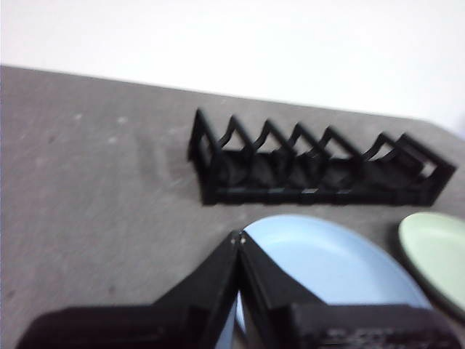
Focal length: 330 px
Question: Should the gripper be moved down or up in the picture so that it moves away from the blue plate at column 336, row 263?
Answer: up

Question: I need the green plate at column 431, row 238 at the blue plate at column 336, row 263. Do I move it left or right in the picture?
Answer: left

Question: If the gripper travels 0.18m the way it's pointing, do its fingertips pass the point level with the green plate at column 431, row 238? Yes or no?
Answer: no

